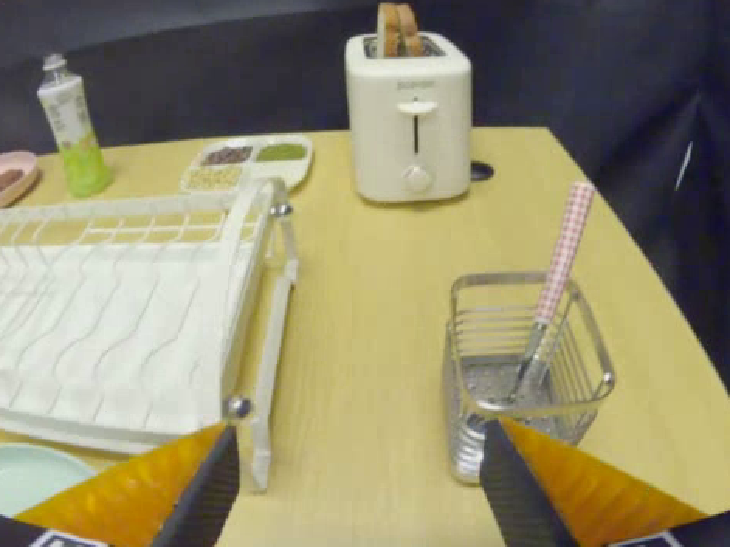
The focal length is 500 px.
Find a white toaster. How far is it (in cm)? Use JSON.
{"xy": [403, 90], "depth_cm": 43.8}
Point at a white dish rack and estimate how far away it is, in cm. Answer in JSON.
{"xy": [51, 326], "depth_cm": 35.0}
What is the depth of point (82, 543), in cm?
6.3
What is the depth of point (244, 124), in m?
0.80
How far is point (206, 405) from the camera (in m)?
0.23
